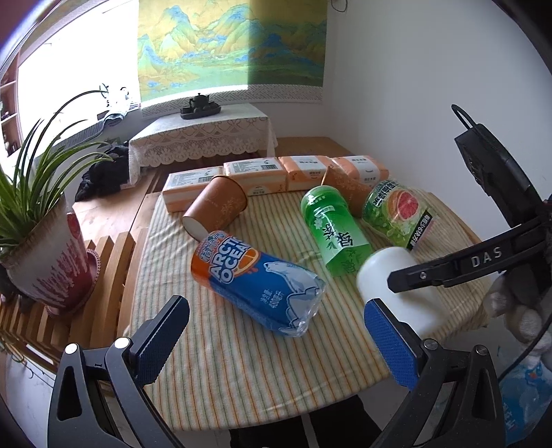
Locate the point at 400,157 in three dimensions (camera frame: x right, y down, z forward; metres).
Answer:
(0.709, -0.449, 1.022)

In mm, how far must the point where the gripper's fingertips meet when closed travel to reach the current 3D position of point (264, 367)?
104

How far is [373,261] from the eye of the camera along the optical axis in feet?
0.627

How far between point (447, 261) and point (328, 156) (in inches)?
56.73

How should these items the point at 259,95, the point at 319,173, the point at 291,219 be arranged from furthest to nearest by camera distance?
the point at 259,95 > the point at 319,173 > the point at 291,219

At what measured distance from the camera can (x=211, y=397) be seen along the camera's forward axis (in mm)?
147

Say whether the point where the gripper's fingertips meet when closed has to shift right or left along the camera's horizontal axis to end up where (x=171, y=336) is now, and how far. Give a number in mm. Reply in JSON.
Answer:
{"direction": "left", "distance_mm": 50}

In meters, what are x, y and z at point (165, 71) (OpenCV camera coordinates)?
(-0.824, -1.207, 1.056)

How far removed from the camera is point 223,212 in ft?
0.926

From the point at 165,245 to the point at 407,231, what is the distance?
1.144 feet

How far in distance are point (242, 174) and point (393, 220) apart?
261 millimetres

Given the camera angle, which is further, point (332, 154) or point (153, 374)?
point (332, 154)

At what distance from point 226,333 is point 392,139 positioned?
4.283 ft

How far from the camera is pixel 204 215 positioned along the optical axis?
265mm

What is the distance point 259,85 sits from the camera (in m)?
1.348

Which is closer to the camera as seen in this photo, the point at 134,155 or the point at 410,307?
the point at 410,307

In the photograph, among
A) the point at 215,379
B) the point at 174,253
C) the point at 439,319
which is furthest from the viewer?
the point at 174,253

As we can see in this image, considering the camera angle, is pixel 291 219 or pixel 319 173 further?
pixel 319 173

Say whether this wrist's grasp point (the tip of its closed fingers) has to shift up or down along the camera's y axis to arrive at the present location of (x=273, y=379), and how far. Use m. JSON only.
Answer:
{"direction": "down", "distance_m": 0.101}

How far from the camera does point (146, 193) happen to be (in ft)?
3.347

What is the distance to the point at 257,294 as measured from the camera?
6.89 inches

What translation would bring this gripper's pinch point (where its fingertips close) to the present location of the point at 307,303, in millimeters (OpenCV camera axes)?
(25, 21, 35)

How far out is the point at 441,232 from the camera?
327 millimetres

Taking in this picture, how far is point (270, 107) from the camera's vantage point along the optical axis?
149.2 cm

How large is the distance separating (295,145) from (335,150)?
31.1cm

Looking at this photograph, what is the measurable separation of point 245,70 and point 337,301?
1683 millimetres

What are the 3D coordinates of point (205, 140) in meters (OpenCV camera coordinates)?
(-0.348, -0.460, 0.915)
